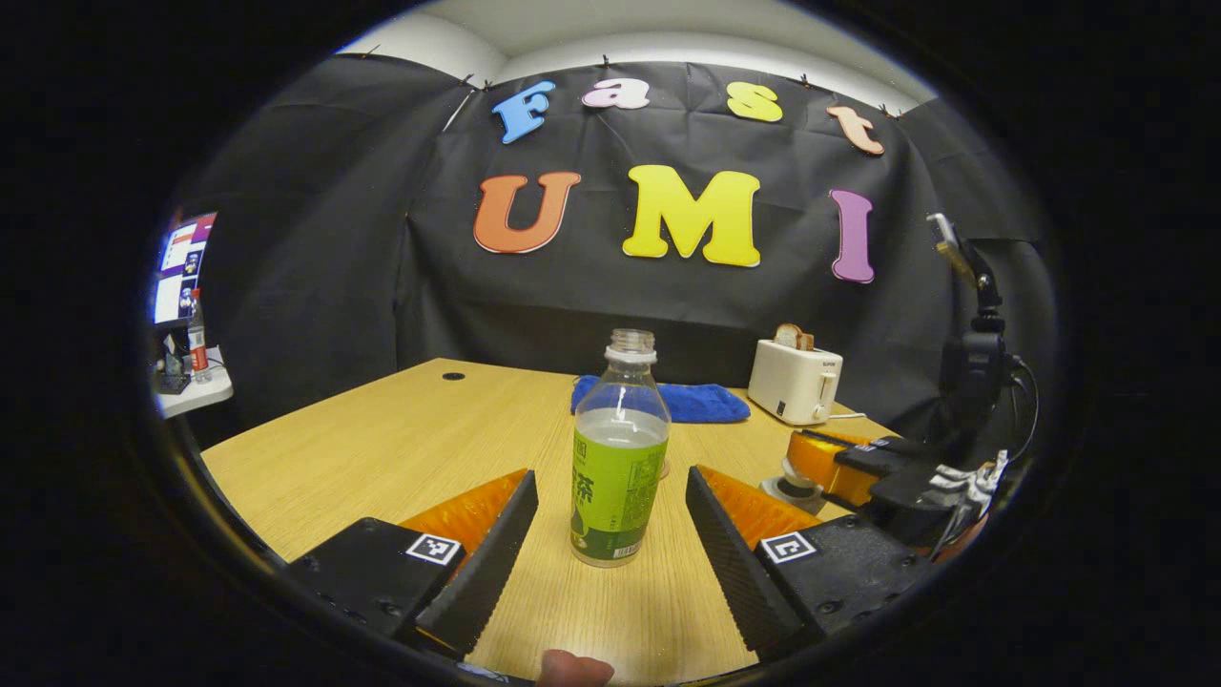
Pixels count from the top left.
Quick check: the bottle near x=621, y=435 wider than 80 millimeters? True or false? False
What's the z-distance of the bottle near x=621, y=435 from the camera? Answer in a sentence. The camera is 152 millimeters from the bottle near x=621, y=435.
